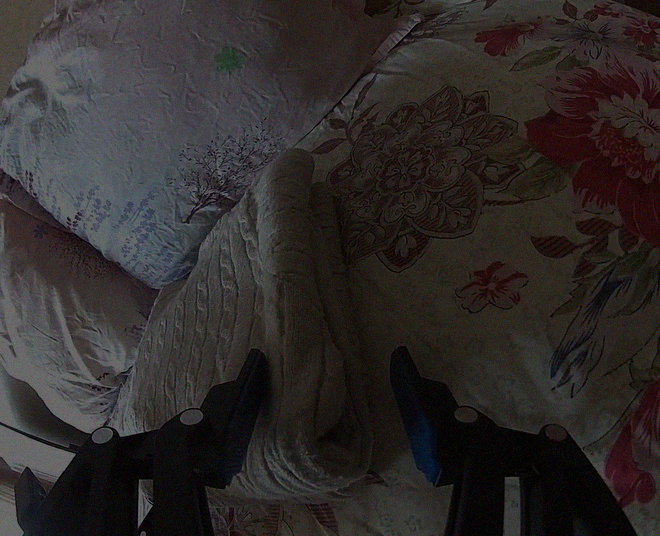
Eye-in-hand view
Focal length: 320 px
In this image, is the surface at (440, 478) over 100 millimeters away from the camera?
no
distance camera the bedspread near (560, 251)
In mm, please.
Somewhere near 100 millimeters.
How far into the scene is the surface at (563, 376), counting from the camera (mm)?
Close to 80 millimeters.
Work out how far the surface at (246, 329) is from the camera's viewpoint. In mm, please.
The surface at (246, 329) sits about 145 millimeters away.
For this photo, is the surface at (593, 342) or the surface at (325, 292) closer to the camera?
Closer: the surface at (593, 342)
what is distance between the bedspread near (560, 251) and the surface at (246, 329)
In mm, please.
My estimate is 143 millimeters.
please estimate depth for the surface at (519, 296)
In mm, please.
105 millimeters.
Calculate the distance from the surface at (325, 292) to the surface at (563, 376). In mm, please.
It comes to 108 millimeters.
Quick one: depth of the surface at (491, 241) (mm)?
Estimated at 125 millimeters.
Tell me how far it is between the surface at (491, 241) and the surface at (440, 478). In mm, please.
Somewhere around 100 millimeters.
